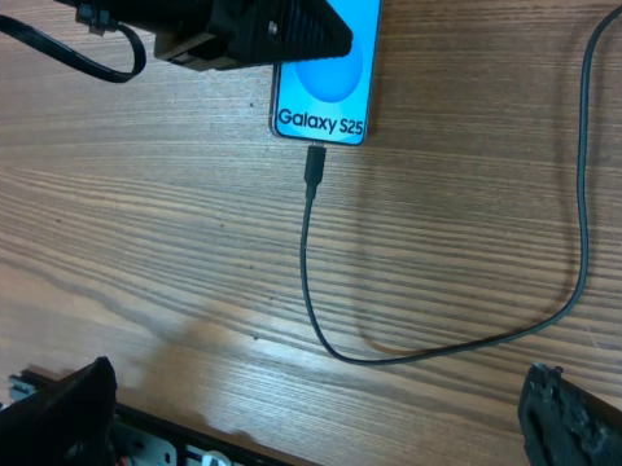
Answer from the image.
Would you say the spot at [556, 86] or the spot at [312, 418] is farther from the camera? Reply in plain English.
The spot at [312, 418] is the farther one.
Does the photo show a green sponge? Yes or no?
no
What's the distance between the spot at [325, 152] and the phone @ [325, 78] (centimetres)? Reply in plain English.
Approximately 5.3 cm.
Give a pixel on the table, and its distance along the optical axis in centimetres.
[103, 233], 41.2 cm
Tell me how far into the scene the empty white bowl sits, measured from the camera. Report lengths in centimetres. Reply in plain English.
I can't spot any empty white bowl.
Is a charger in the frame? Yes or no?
yes
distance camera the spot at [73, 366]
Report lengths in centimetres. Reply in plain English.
It's about 45.8 cm away.
